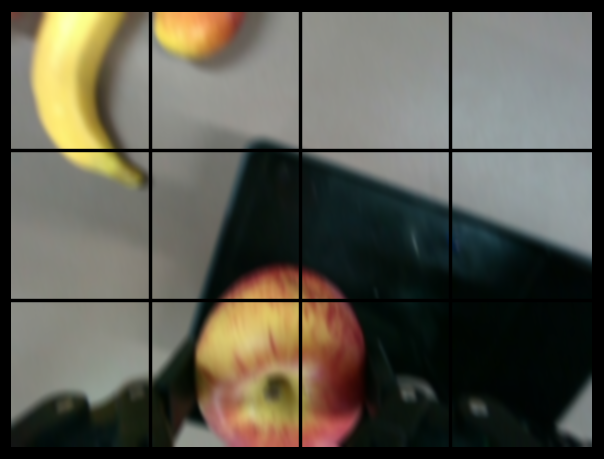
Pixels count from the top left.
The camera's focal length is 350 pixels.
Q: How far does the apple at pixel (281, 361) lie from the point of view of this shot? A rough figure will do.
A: 13 centimetres
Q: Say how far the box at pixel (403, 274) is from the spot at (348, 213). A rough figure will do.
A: 9 centimetres
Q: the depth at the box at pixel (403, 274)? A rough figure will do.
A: 37 centimetres
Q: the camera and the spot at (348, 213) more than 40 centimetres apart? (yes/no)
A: no
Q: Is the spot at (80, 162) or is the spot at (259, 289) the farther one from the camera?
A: the spot at (80, 162)
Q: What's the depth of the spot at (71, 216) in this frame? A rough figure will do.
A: 34 centimetres
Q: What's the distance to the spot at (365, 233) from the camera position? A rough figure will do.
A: 35 centimetres
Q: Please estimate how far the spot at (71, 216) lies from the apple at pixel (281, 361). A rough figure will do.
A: 32 centimetres
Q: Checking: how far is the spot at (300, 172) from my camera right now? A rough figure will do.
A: 33 centimetres
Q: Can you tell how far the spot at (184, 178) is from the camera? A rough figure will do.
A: 33 centimetres
